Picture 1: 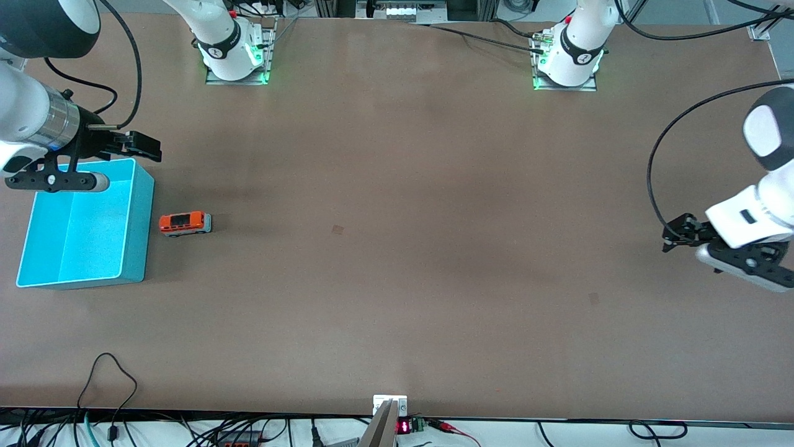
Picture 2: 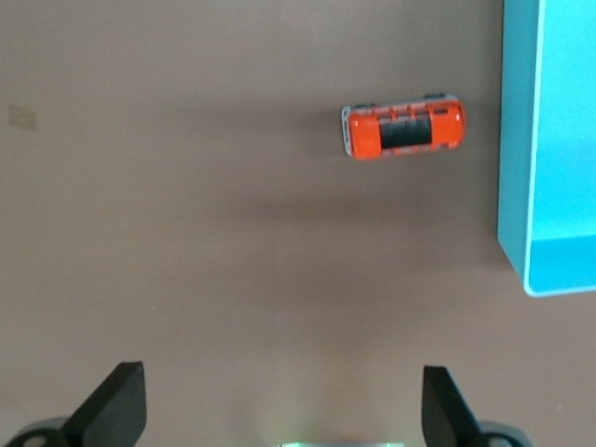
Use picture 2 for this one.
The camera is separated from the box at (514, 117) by 42.5 centimetres.
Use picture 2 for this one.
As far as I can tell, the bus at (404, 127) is 44.6 centimetres from the camera.
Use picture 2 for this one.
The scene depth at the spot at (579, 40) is 45.7 centimetres.
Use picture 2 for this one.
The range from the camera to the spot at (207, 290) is 57.4 centimetres.
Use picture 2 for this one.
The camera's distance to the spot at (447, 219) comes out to 53.3 centimetres.
